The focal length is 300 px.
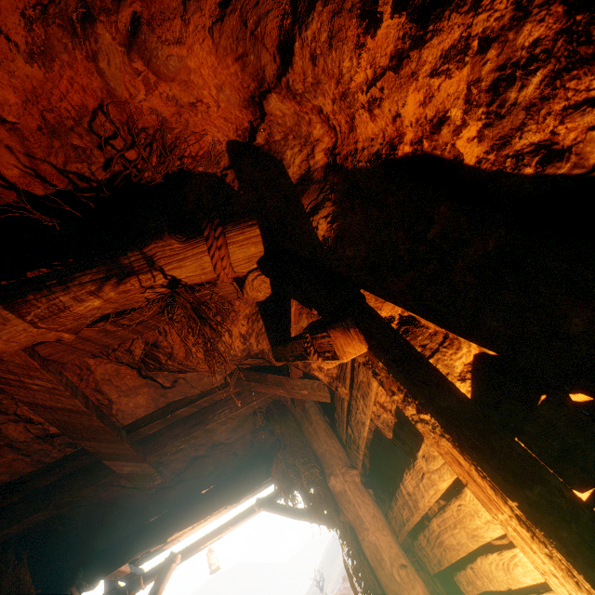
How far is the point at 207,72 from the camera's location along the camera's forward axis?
5.18ft

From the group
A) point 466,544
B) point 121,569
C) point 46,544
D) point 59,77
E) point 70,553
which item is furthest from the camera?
point 121,569

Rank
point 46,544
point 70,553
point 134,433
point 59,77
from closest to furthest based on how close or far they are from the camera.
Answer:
point 59,77, point 134,433, point 46,544, point 70,553

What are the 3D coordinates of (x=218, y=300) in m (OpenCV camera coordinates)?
(-0.73, 0.03, 2.75)

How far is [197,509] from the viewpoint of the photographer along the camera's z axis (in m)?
5.10

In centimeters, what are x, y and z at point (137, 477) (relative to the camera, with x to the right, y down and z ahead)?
(-189, 212, 350)

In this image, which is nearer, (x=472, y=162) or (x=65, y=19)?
(x=472, y=162)

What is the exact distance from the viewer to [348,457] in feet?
11.8

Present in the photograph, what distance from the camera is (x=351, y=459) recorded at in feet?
11.4

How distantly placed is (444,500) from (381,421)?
0.87 metres

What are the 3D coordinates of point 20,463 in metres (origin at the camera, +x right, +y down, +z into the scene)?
(-2.80, 1.68, 3.01)

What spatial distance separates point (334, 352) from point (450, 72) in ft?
3.89

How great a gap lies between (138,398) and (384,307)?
117 inches

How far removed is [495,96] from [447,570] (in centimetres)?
440

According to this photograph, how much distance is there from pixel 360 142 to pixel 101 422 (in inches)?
125

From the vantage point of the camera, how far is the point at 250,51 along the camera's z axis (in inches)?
57.2

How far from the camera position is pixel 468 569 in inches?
78.7

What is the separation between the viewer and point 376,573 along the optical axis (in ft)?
9.39

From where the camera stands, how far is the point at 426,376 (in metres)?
1.33

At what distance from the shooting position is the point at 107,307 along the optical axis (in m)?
1.79

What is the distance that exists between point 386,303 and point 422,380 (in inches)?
25.2

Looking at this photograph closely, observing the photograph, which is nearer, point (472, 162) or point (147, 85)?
point (472, 162)

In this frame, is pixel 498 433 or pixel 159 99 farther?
pixel 159 99
